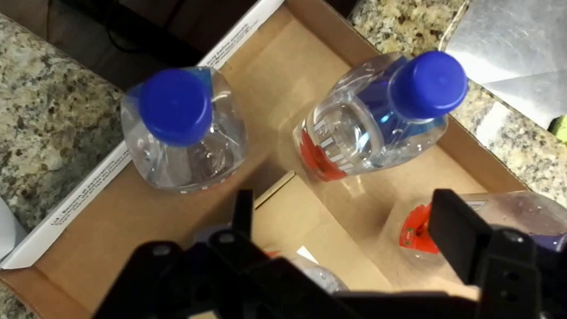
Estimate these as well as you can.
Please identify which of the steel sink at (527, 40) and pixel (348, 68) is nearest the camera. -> pixel (348, 68)
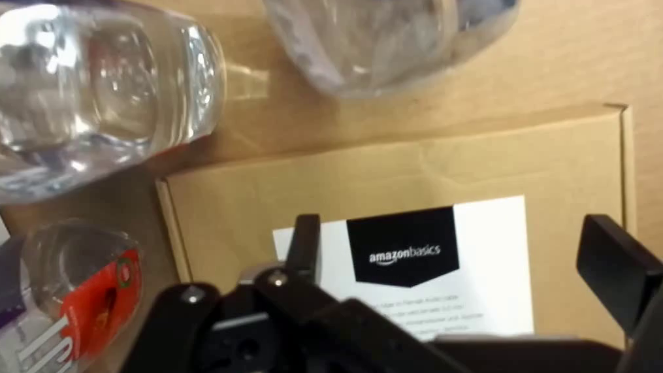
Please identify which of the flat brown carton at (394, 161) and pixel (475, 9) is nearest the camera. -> pixel (475, 9)
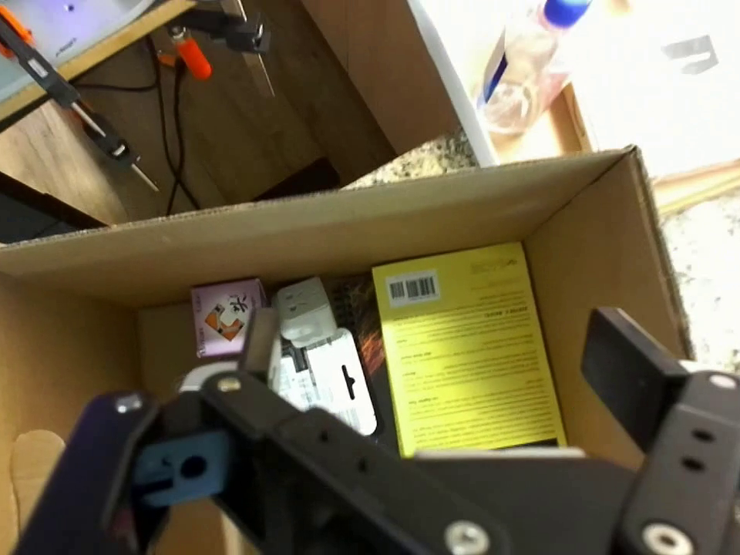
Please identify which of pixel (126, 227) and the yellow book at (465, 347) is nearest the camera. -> pixel (126, 227)
